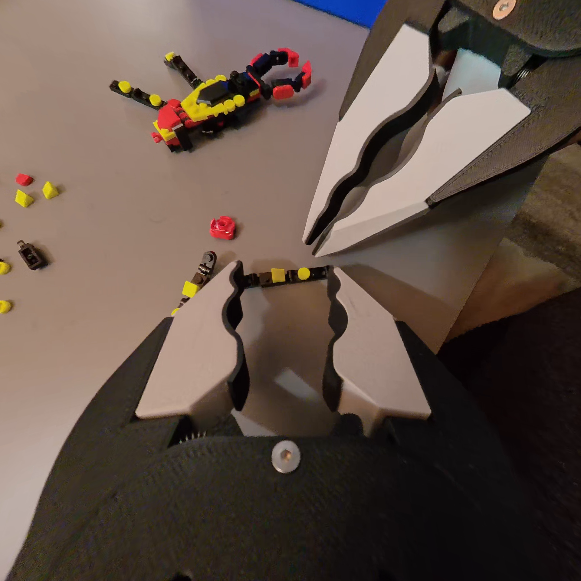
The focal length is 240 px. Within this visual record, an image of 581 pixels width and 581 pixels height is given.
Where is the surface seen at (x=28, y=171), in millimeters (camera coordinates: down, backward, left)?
(-86, -177, 190)

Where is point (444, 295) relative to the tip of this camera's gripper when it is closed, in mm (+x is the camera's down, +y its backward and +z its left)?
(18, -9, -102)

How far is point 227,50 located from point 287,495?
0.306 meters

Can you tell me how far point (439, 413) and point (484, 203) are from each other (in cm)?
18.5

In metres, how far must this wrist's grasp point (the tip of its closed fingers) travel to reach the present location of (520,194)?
0.185

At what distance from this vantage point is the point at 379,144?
0.401 ft

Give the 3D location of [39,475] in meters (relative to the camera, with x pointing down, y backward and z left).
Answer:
(0.097, -0.128, 0.132)

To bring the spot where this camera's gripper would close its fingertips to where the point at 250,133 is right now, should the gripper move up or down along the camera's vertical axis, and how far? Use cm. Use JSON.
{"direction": "up", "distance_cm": 10.9}

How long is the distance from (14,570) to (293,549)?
0.046 metres

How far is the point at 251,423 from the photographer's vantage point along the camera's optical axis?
138 mm

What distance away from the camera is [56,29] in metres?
0.216

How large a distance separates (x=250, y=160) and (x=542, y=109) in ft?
0.524

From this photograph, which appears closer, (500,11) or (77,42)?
(500,11)

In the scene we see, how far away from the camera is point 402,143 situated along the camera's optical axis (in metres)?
0.190

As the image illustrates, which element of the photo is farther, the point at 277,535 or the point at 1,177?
the point at 1,177

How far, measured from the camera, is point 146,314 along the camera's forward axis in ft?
0.500

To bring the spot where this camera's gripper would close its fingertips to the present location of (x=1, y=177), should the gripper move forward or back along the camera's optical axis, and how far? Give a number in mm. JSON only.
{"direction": "forward", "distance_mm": 22}

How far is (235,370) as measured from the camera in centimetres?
7.3

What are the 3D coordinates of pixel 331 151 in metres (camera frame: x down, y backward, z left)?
(-0.071, -0.126, -0.021)

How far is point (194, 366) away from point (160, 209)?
5.57 inches

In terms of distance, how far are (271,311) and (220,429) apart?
3.85 inches

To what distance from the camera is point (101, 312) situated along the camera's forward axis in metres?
0.152

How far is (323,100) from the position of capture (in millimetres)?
203

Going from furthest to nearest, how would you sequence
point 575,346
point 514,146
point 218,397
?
1. point 575,346
2. point 514,146
3. point 218,397

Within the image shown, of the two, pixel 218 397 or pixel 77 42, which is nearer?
pixel 218 397

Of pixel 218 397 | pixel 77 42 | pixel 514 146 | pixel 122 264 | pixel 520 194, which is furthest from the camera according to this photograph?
pixel 77 42

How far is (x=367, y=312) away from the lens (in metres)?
0.096
